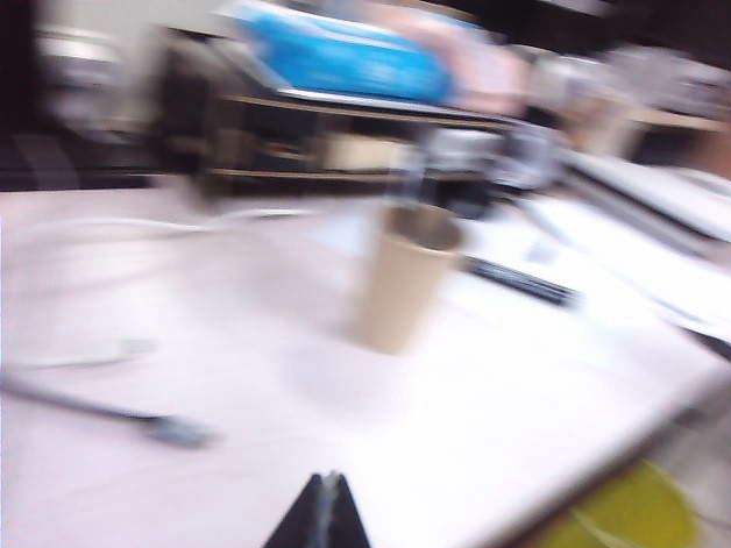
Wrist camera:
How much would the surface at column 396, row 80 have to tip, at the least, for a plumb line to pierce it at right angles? 89 degrees
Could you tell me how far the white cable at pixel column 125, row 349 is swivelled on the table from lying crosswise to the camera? 31 degrees
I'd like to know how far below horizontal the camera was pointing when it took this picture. 30 degrees
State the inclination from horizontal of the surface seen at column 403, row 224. 74 degrees
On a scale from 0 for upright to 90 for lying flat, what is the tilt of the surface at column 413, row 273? 7 degrees
